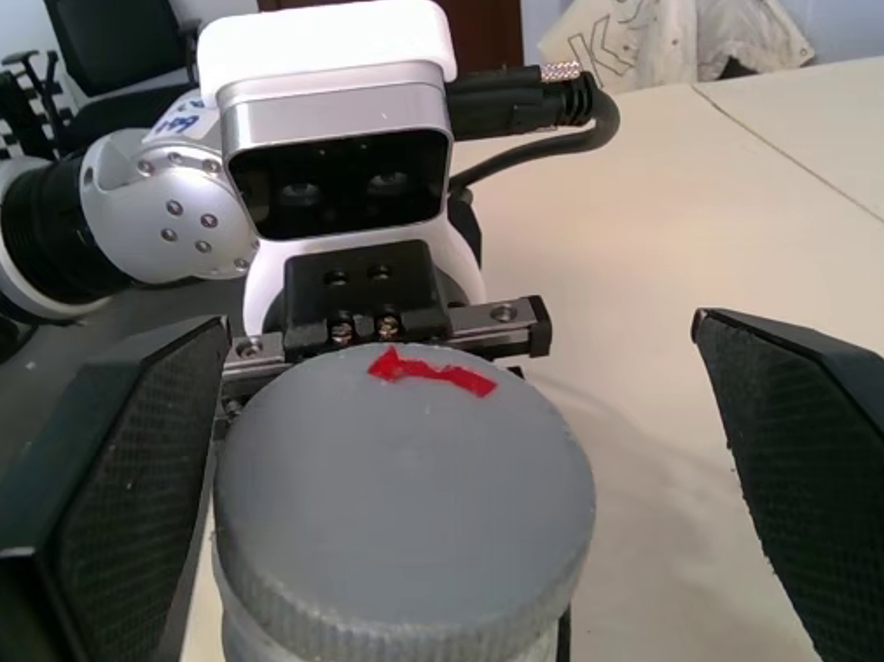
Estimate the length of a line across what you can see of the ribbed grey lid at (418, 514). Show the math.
Actual span ≈ 4.4 cm
Edge pixels: (215, 514), (593, 514)
Apparent span = 593 − 215 = 378 px
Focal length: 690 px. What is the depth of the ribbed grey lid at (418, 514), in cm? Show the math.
Distance from the camera = focal length × actual span / apparent span = 690 × 4.4 / 378 = 8.0 cm
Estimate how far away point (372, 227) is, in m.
0.16
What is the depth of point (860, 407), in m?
0.07
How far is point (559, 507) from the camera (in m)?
0.08
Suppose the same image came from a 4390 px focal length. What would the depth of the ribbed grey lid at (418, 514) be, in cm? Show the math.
Distance from the camera = focal length × actual span / apparent span = 4390 × 4.4 / 378 = 51.1 cm
